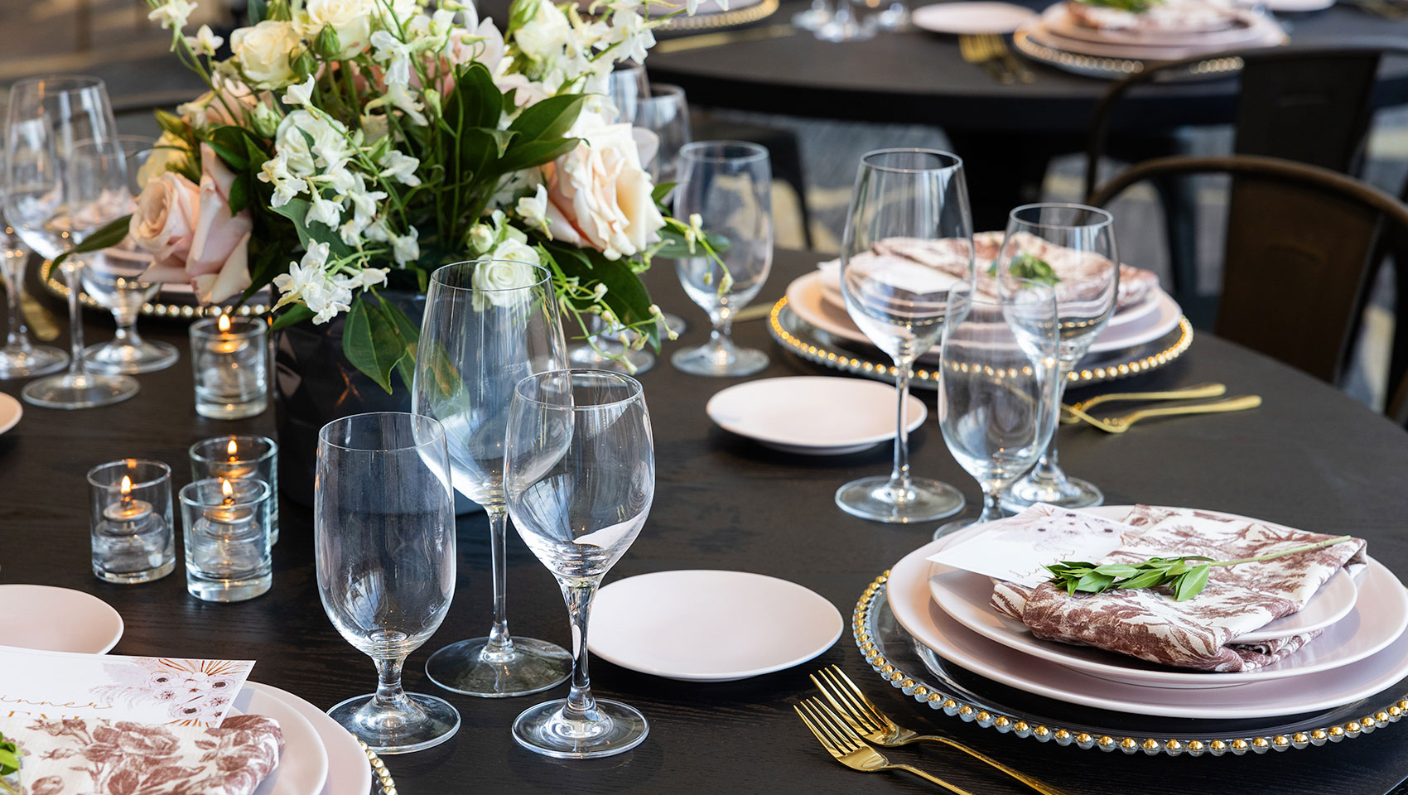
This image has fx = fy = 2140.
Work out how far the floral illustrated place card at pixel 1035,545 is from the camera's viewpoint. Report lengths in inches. 48.6 inches
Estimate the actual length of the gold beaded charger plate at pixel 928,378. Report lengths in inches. 12.7 inches
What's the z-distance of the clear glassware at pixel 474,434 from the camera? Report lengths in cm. 116.9 centimetres
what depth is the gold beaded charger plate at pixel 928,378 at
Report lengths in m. 1.612 metres
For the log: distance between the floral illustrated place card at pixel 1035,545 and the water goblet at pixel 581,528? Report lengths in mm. 295 millimetres
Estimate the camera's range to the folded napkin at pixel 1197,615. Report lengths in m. 1.145 metres
